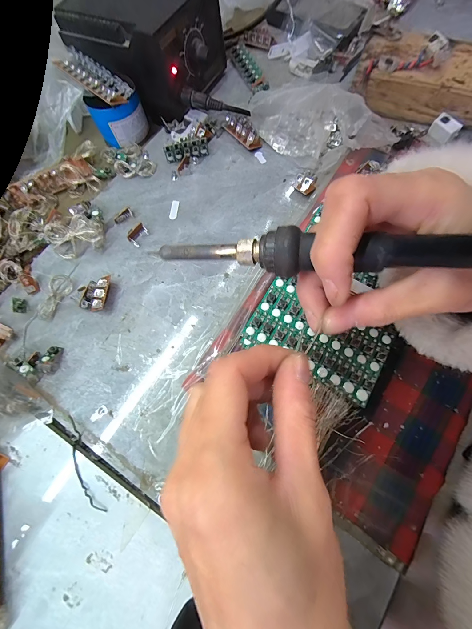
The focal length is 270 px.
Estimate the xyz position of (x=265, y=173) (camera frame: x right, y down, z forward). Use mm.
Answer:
(32, -154, 295)

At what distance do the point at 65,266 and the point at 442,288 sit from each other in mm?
300

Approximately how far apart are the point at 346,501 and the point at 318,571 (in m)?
0.142

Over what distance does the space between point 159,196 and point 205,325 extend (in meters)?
0.154

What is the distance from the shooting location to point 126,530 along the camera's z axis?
0.195 m

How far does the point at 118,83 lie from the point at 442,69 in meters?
0.335

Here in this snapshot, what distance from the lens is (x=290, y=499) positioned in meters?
0.090

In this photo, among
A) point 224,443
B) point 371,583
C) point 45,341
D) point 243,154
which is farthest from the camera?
point 243,154

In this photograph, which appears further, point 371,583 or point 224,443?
point 371,583

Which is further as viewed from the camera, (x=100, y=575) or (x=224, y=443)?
(x=100, y=575)

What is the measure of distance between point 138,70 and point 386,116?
0.280m

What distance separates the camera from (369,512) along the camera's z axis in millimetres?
196

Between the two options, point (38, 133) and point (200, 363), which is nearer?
point (200, 363)

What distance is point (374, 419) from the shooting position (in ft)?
0.706

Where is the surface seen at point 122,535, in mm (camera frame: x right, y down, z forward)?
(-82, 160, 195)

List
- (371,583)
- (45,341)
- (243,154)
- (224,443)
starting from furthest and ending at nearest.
(243,154) → (45,341) → (371,583) → (224,443)

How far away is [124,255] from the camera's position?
267 millimetres

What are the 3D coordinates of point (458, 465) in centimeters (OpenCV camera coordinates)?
(21.1, 14.3, 25.4)

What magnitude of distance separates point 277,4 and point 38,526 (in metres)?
0.619

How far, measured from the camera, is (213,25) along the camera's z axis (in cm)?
29.8

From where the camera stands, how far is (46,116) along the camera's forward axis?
0.308 meters

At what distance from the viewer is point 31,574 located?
18.9 cm

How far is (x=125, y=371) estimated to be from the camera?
23.3 centimetres
